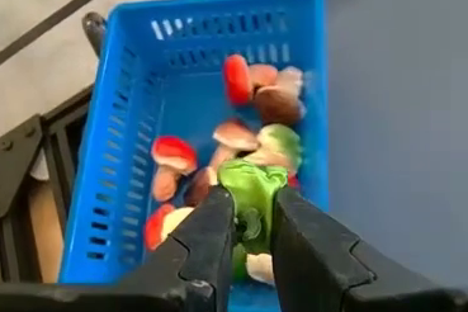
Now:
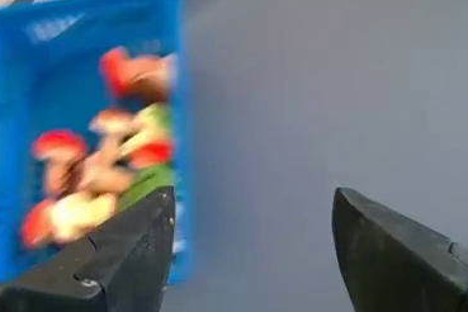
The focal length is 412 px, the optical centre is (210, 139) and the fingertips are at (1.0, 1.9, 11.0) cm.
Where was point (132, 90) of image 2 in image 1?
[254, 103]
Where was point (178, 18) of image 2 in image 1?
[321, 29]
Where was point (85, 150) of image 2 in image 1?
[197, 162]
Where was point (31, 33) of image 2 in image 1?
[154, 32]
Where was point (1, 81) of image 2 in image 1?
[122, 80]
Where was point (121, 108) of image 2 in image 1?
[237, 120]
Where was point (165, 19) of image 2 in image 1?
[310, 30]
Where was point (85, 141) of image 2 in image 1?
[198, 153]
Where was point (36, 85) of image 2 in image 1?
[154, 87]
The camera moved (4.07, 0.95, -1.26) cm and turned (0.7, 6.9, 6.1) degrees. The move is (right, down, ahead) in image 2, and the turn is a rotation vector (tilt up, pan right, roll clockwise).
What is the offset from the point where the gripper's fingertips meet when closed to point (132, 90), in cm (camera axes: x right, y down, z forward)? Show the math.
Match in image 1: (254, 103)
Lens distortion: small
Without the rotation = (254, 103) rotated by (-0.7, -6.9, -6.1) degrees = (201, 106)
Parallax in x = 201 − 132 = 69 px
Pixels from centre = 201 − 210 = -9 px
Depth = (focal length × move right − pixels from centre × move ahead) / parallax = (412 × 4.07 − (-9) × (-1.26)) / 69 = (1676.84 − 11.34) / 69 = 1665.5 / 69 = 24.1 cm
Right of the camera = (x − centre x) × depth / focal length = (132 − 210) × 24.1 / 412 = -4.6 cm
Down from the camera = (y − centre y) × depth / focal length = (90 − 139) × 24.1 / 412 = -2.9 cm
Offset = (right, down, depth) − fingertips = (-4.6, -2.9, 24.1) − (1.0, 1.9, 11.0) = (-5.6, -4.8, 13.1) cm
If I closed now, would that point be between the fingertips? no
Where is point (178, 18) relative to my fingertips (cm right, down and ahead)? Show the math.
Match in image 1: (321, 29)
Lens distortion: small
Without the rotation = (321, 29) rotated by (-0.7, -6.9, -6.1) degrees = (257, 29)
Parallax in x = 257 − 178 = 79 px
Pixels from centre = 257 − 210 = 47 px
Depth = (focal length × move right − pixels from centre × move ahead) / parallax = (412 × 4.07 − 47 × (-1.26)) / 79 = (1676.84 − (-59.22)) / 79 = 1736.06 / 79 = 22.0 cm
Right of the camera = (x − centre x) × depth / focal length = (178 − 210) × 22.0 / 412 = -1.7 cm
Down from the camera = (y − centre y) × depth / focal length = (18 − 139) × 22.0 / 412 = -6.5 cm
Offset = (right, down, depth) − fingertips = (-1.7, -6.5, 22.0) − (1.0, 1.9, 11.0) = (-2.7, -8.4, 11.0) cm
If I closed now, would that point be between the fingertips? no
